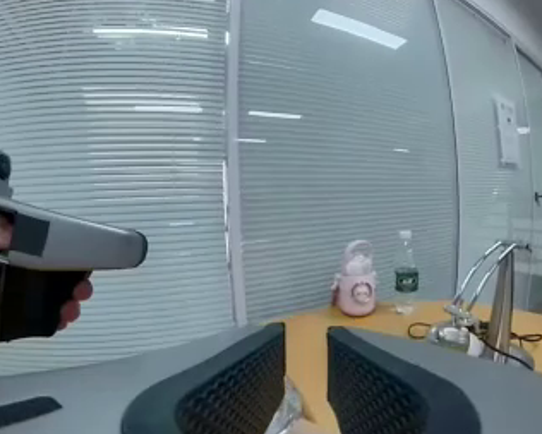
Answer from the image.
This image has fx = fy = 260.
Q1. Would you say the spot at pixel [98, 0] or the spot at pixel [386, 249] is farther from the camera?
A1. the spot at pixel [386, 249]

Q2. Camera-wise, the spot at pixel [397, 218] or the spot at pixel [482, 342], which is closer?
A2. the spot at pixel [482, 342]

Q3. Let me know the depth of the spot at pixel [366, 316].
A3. roughly 26.0 in

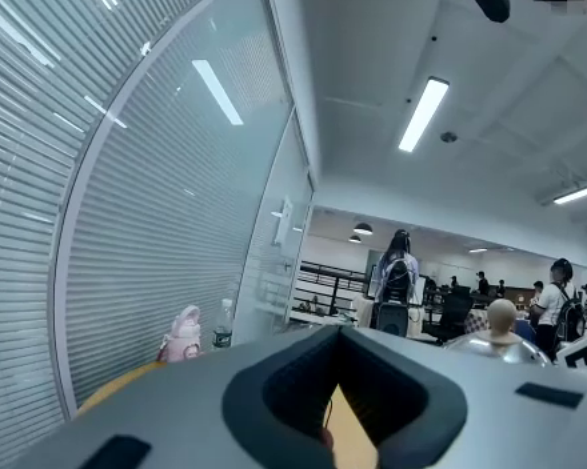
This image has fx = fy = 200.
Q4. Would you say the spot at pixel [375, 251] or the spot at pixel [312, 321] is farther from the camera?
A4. the spot at pixel [375, 251]

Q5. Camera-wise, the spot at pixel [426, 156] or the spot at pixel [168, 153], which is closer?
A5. the spot at pixel [168, 153]

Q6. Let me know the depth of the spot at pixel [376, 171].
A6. roughly 139.2 in

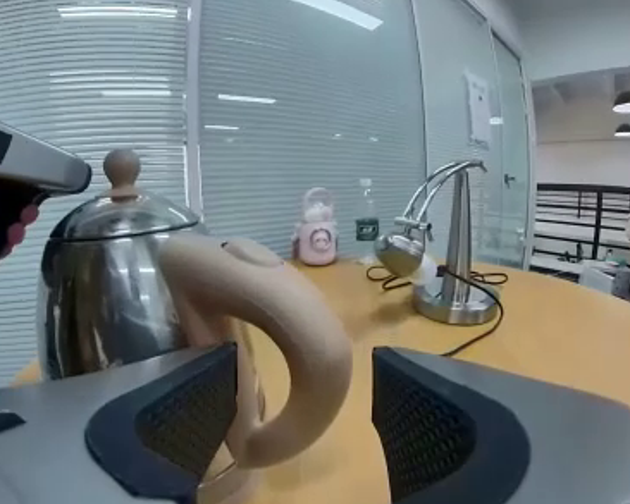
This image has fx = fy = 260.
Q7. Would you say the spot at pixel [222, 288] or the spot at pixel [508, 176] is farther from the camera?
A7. the spot at pixel [508, 176]

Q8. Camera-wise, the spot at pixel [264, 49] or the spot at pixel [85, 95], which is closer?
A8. the spot at pixel [85, 95]

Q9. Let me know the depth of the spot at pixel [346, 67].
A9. roughly 34.5 in

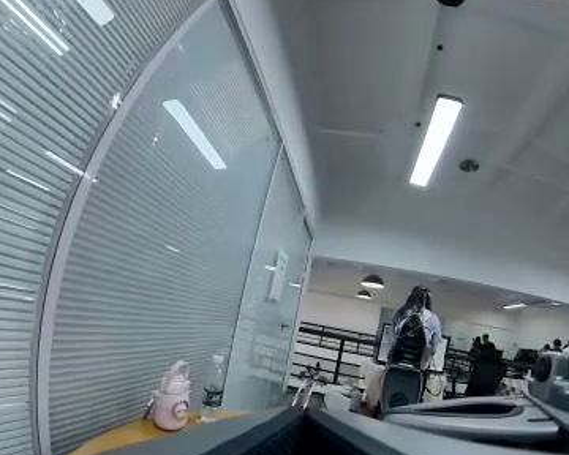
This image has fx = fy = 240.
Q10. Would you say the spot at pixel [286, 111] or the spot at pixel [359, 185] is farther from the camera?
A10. the spot at pixel [359, 185]

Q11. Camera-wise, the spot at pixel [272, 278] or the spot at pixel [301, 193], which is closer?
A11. the spot at pixel [272, 278]

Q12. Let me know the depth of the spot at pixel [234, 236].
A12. roughly 51.9 in

